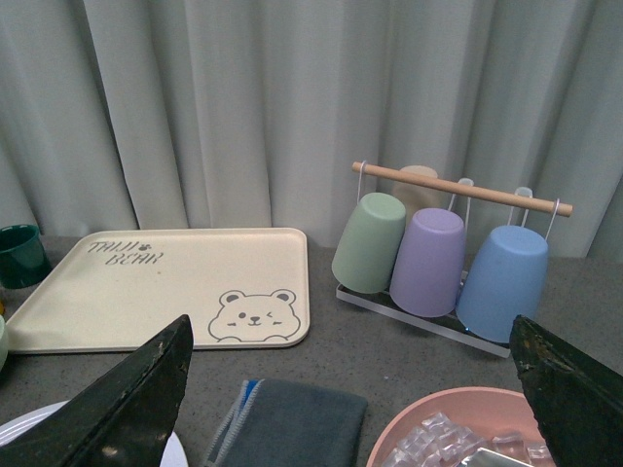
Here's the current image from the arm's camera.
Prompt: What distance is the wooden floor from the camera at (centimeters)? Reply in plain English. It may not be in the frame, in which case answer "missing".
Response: missing

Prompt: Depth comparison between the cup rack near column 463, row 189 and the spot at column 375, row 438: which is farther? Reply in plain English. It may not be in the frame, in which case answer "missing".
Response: The cup rack near column 463, row 189 is more distant.

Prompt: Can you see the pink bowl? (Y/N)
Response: Y

